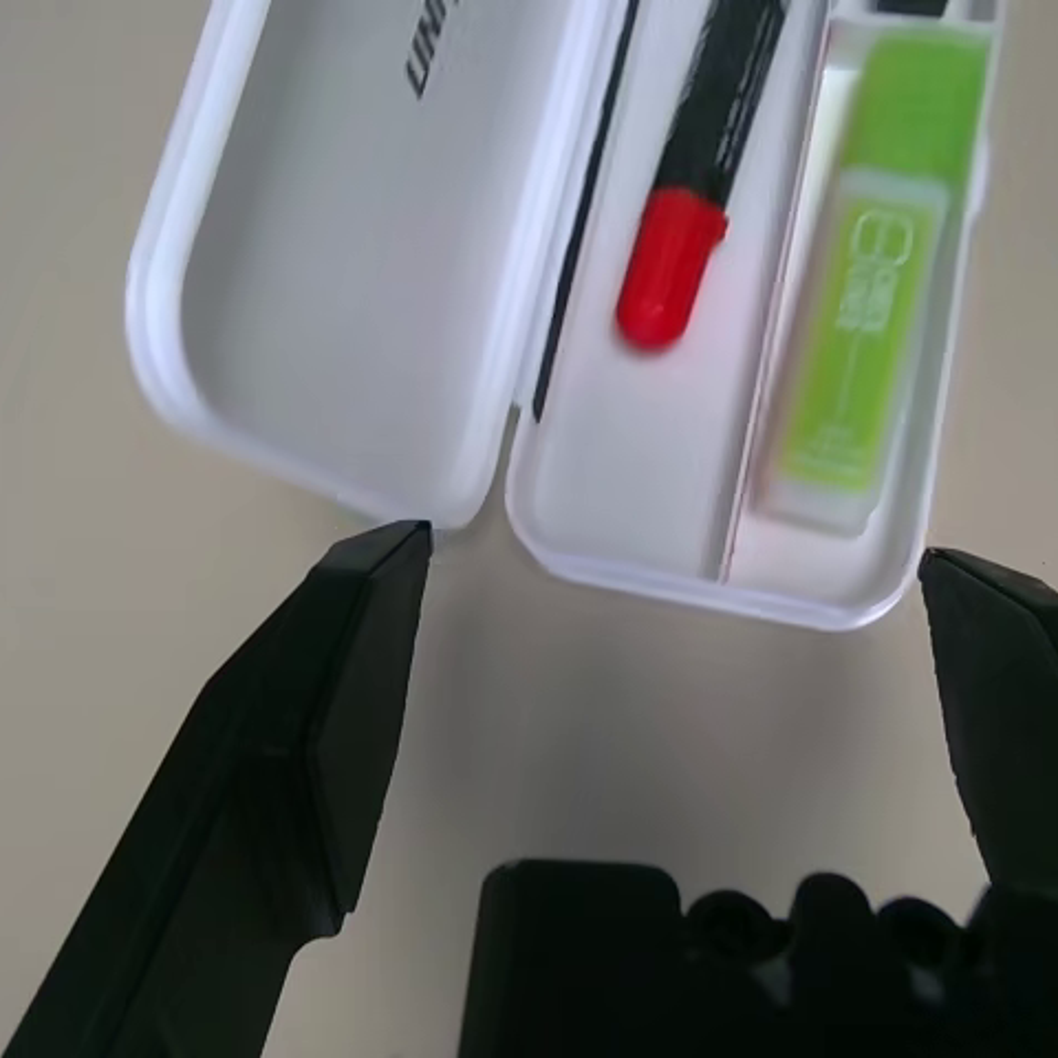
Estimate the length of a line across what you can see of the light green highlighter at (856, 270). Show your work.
Physical size ≈ 2.5 cm
Edges: (815, 259), (928, 290)
Apparent size = sqrt((928 - 815)^2 + (290 - 259)^2) = 117 px
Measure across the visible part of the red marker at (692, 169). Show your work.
Physical size ≈ 1.6 cm
Edges: (663, 161), (733, 181)
Apparent size = sqrt((733 - 663)^2 + (181 - 161)^2) = 73 px
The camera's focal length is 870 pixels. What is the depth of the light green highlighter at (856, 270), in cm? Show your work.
Depth = focal length * physical size / apparent size = 870 * 2.5 / 117 = 18.6 cm
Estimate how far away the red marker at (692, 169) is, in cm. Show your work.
Depth = focal length * physical size / apparent size = 870 * 1.6 / 73 = 19.1 cm
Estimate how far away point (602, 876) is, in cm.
6.5
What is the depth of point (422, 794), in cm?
18.2
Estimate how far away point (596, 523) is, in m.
0.19
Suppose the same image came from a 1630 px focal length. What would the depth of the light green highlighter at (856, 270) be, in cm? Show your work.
Depth = focal length * physical size / apparent size = 1630 * 2.5 / 117 = 34.8 cm
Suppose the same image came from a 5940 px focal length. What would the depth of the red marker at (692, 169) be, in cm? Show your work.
Depth = focal length * physical size / apparent size = 5940 * 1.6 / 73 = 130.2 cm
